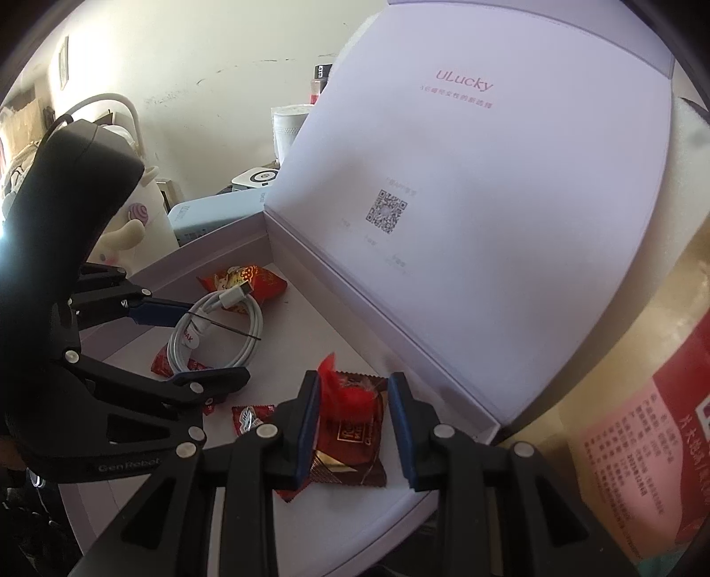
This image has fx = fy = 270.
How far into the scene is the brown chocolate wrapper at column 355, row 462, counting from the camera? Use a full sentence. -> From where the picture was taken, the brown chocolate wrapper at column 355, row 462 is about 13.0 cm away.
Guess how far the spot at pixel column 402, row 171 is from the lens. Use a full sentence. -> The range from the camera to the spot at pixel column 402, row 171 is 12.7 cm.
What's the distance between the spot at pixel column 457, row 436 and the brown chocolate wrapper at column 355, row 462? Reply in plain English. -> Straight-line distance, the spot at pixel column 457, row 436 to the brown chocolate wrapper at column 355, row 462: 7.8 cm.
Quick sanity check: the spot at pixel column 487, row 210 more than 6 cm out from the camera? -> Yes.
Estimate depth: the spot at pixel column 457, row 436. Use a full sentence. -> The picture puts the spot at pixel column 457, row 436 at a depth of 7.2 cm.
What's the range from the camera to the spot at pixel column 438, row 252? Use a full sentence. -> From where the picture was taken, the spot at pixel column 438, row 252 is about 11.9 cm away.
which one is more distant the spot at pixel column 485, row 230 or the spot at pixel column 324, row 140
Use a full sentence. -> Of the pair the spot at pixel column 485, row 230 and the spot at pixel column 324, row 140, the one farther out is the spot at pixel column 324, row 140.
